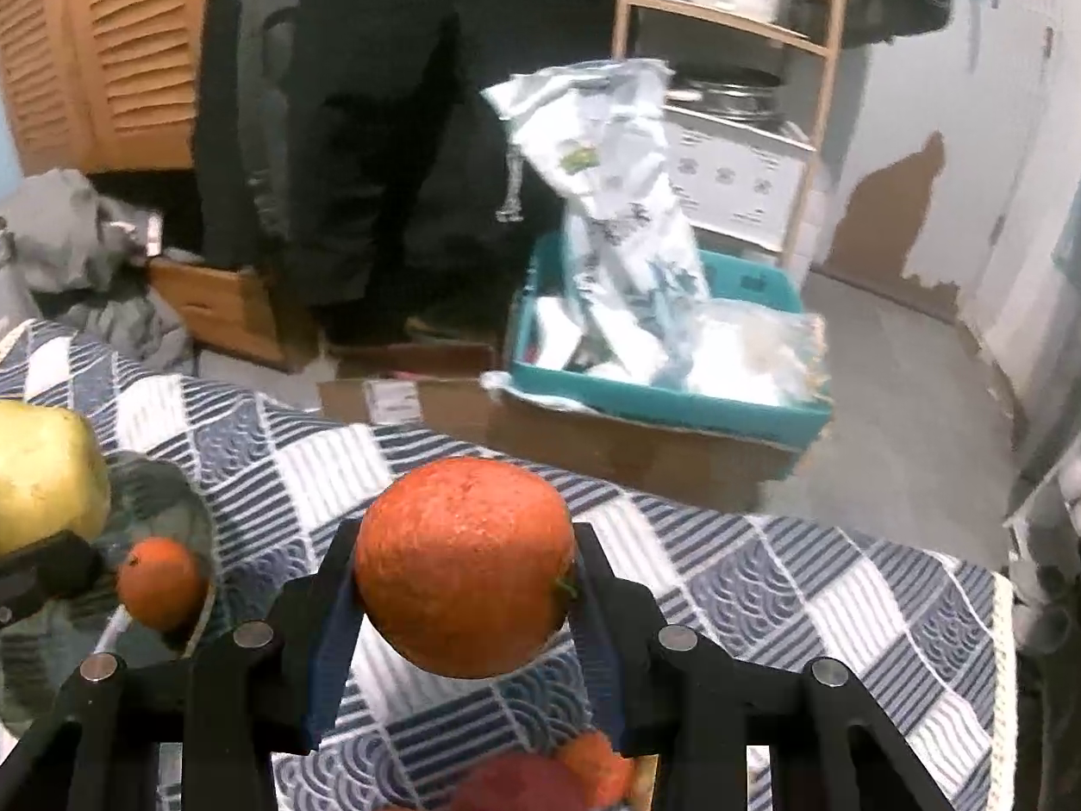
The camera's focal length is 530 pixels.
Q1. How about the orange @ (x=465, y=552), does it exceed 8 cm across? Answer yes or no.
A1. No

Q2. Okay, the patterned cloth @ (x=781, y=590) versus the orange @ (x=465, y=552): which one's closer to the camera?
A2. The orange

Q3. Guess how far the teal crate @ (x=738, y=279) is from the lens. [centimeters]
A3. Approx. 65 cm

